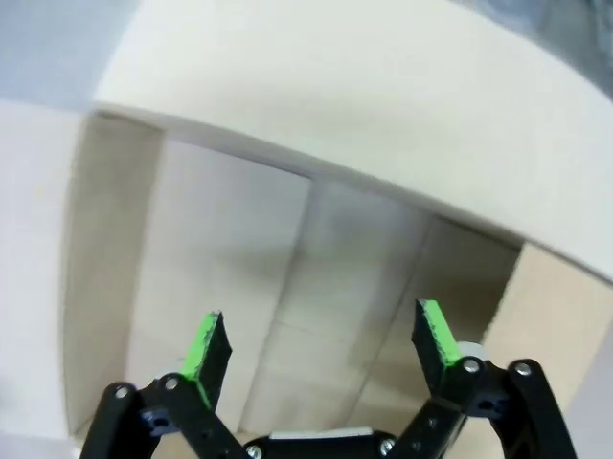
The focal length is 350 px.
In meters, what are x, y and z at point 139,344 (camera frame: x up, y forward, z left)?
(-0.101, 0.294, 0.158)

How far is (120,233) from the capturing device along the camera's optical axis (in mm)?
236

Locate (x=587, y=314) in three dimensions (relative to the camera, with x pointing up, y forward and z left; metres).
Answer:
(-0.044, 0.152, -0.162)

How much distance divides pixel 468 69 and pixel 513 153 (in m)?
0.050

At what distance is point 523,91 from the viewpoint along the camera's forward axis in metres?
0.155

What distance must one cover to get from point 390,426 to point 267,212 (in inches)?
9.05

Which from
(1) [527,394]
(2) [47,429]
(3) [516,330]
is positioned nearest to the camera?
(1) [527,394]

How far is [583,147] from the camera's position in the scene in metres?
0.156

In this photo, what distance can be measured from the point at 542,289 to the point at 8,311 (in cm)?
33.1

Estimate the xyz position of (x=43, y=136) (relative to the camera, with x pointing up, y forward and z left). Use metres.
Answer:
(0.060, 0.157, 0.154)

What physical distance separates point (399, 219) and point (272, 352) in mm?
154

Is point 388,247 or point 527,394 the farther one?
point 388,247

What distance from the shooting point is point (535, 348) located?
0.503ft

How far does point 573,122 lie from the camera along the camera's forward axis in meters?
0.155

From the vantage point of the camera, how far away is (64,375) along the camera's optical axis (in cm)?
19.1

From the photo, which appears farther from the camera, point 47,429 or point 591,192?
point 47,429

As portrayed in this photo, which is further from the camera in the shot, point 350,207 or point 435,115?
point 350,207

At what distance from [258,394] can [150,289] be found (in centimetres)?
13.5

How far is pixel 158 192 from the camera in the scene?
27.4cm

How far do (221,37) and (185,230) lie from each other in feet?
0.543

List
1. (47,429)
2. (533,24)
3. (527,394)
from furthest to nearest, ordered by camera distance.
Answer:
(533,24) → (47,429) → (527,394)

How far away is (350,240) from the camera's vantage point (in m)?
0.274

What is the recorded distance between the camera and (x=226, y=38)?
0.511 feet
